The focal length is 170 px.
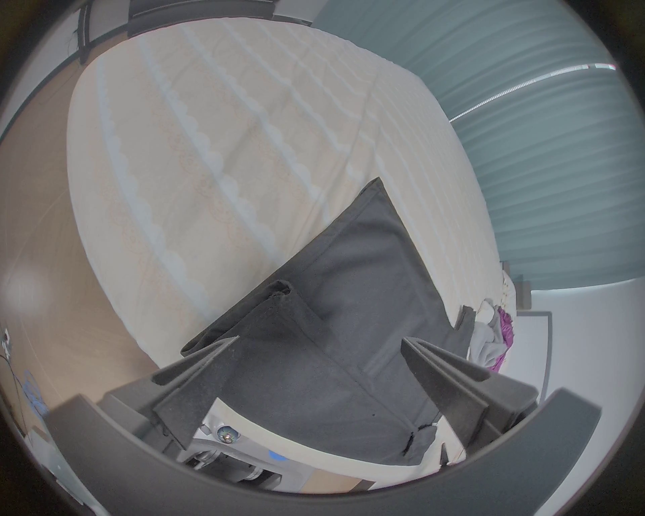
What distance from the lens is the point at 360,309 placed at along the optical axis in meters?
0.195

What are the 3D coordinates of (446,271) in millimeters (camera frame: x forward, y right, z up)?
(344, 282, -30)

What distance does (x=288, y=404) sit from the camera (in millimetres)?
140

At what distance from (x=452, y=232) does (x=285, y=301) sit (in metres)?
0.454

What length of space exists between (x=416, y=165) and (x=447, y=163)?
0.958 ft

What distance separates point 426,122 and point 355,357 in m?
0.714

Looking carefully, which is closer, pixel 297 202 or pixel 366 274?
pixel 297 202

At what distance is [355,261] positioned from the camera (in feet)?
0.647

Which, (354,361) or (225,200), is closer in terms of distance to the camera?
(225,200)

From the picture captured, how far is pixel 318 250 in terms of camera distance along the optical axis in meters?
0.173

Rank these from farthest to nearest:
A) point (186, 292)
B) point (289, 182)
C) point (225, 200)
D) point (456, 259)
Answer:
point (456, 259)
point (289, 182)
point (225, 200)
point (186, 292)

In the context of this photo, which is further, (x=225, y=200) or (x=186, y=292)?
(x=225, y=200)

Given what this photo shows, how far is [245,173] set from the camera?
0.493 ft

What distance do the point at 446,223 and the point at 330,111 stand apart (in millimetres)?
363

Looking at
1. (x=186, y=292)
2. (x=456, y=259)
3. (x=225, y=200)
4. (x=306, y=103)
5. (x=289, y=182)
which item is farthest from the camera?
(x=456, y=259)

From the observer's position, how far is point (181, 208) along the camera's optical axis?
119 mm

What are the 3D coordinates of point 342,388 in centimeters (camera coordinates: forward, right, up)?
(17.1, 2.3, -15.0)

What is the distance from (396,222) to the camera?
24.3 centimetres

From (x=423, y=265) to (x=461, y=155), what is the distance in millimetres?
843

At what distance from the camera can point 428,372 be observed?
0.208 feet

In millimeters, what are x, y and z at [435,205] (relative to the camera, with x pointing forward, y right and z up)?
(349, 260, 122)

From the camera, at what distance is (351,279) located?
0.632ft

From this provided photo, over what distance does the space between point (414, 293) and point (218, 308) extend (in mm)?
266
